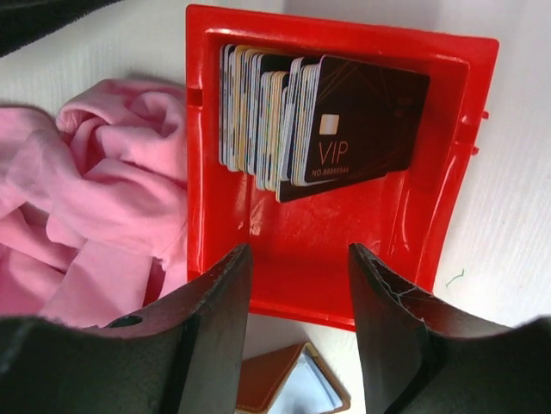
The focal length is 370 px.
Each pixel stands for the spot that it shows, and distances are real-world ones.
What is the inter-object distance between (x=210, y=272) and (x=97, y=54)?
0.646 ft

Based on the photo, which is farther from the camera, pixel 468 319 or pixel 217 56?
pixel 217 56

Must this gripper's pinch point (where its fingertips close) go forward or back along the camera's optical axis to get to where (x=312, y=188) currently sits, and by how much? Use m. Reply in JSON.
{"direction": "forward", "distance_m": 0.030}

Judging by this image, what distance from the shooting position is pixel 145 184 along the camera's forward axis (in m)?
0.201

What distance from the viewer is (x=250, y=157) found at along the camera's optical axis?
0.562 feet

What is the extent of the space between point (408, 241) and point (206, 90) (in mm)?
126

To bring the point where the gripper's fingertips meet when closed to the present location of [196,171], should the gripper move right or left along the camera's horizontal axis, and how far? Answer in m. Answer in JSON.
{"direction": "left", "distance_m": 0.045}

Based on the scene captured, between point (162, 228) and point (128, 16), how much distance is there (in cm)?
13.1

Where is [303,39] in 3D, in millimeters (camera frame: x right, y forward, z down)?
(11, 146, -66)

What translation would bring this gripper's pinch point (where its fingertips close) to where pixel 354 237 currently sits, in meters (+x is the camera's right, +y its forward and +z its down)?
(0.044, 0.102, 0.004)

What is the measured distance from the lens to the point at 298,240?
26.0cm

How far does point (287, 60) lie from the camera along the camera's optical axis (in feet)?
0.514

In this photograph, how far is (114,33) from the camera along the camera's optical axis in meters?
0.235

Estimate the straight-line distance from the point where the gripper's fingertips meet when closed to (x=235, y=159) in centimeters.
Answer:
5.5

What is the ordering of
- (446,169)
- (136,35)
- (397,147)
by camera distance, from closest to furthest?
(446,169)
(397,147)
(136,35)

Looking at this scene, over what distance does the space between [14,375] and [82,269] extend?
0.758 ft

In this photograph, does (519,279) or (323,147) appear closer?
(323,147)

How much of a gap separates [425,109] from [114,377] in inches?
7.40

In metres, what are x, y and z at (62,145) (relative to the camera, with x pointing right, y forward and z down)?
(-0.119, 0.217, -0.034)

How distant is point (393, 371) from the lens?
7.2cm

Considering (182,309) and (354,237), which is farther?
(354,237)

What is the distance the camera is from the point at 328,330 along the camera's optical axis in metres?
0.285

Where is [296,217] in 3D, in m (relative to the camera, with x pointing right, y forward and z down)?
(0.015, 0.254, 0.007)

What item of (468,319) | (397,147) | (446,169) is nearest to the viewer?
(468,319)

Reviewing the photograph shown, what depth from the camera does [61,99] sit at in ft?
0.847

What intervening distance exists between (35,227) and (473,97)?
0.296 meters

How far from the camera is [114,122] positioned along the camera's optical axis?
0.208 meters
